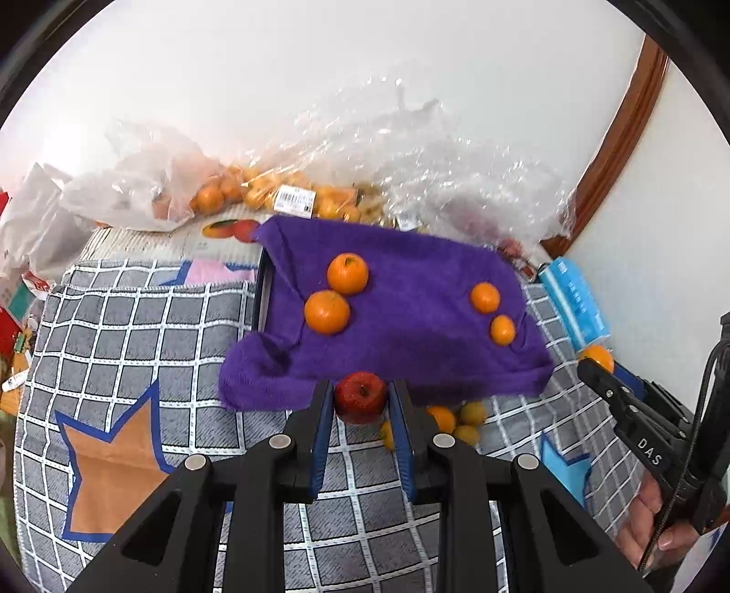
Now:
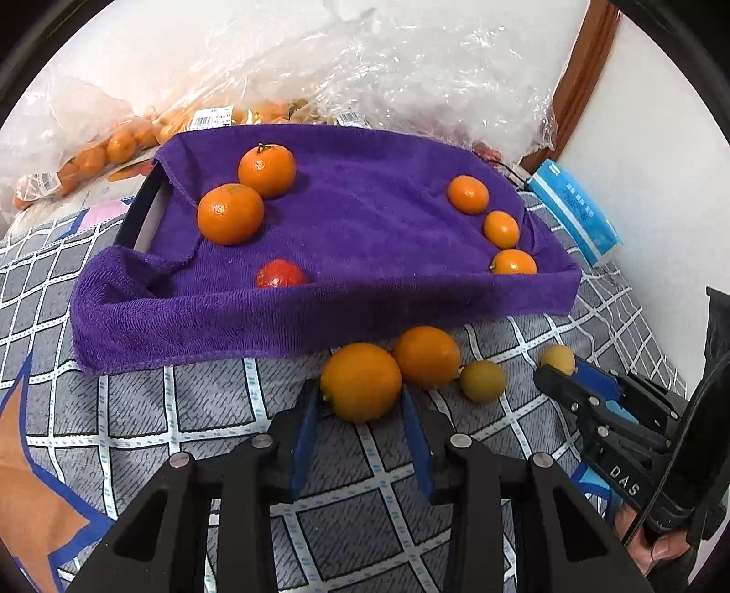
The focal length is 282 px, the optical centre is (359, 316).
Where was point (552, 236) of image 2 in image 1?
[541, 335]
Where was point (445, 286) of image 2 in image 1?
[453, 384]
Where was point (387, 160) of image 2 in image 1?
[430, 261]
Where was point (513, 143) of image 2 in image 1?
[535, 231]
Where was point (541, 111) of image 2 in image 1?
[564, 205]
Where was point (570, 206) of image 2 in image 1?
[568, 300]
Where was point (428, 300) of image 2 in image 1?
[442, 390]
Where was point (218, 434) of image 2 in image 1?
hidden
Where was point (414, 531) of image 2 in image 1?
[416, 513]
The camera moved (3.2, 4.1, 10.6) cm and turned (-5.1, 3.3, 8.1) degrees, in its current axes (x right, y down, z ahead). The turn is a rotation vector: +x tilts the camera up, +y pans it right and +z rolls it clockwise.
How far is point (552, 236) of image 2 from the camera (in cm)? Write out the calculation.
Match in image 1: (541, 335)
Lens distortion: too large to triangulate
Estimated depth ≈ 20.8 cm
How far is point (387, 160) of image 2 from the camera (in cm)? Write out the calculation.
Match in image 1: (430, 261)
Lens distortion: too large to triangulate
Estimated depth ≈ 25.1 cm
